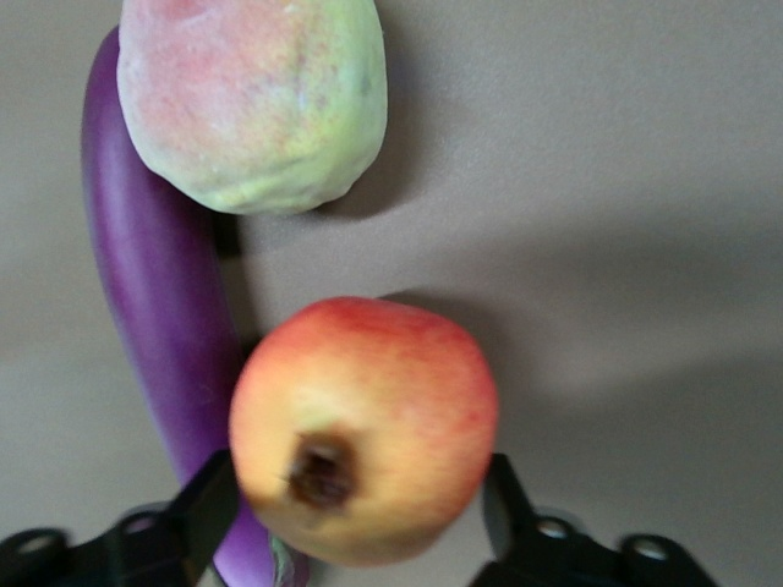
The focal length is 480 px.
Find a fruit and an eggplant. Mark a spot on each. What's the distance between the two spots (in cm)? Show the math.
Fruit: at (362, 421), depth ≈ 11.3 cm
Eggplant: at (153, 239), depth ≈ 15.5 cm
Gap across the image ≈ 8.6 cm
Depth gap = 15.5 − 11.3 = 4.2 cm
Distance = √(gap across the image² + depth gap²) = √(8.6² + 4.2²) = 9.6 cm
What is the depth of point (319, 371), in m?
0.117
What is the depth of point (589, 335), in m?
0.162
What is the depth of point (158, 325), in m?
0.160
